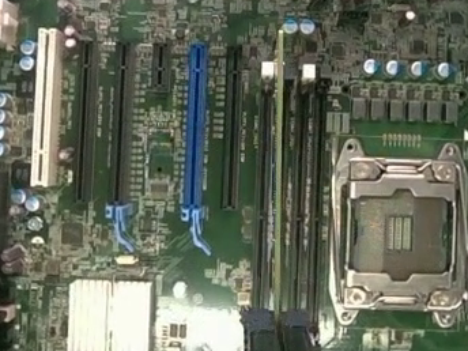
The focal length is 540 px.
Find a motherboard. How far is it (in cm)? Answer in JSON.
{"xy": [221, 144], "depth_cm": 30.1}
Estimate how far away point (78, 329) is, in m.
0.287
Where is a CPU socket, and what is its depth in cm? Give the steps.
Position in the image: (400, 246)
Edges: (401, 309), (405, 160)
Size in the image = sqrt((405 - 401)**2 + (309 - 160)**2) = 149 px
Actual size ~ 8.2 cm
Depth = focal length * actual size / size in the image = 540 * 8.2 / 149 = 29.7 cm
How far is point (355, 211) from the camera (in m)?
0.297
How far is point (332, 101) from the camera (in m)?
0.302
